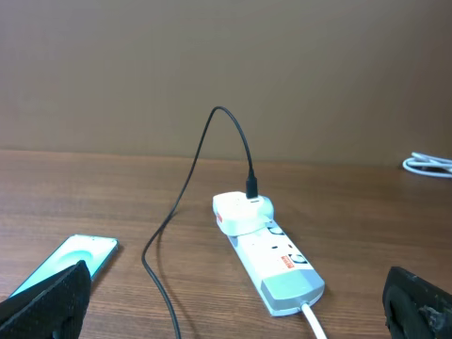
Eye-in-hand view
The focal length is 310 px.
[request] Along the approach vector, what's the offset from the TCP to the phone?
[reply] 0.222 m
[request] Please report the left/right offset of the phone from the gripper.
[reply] left 0.177 m
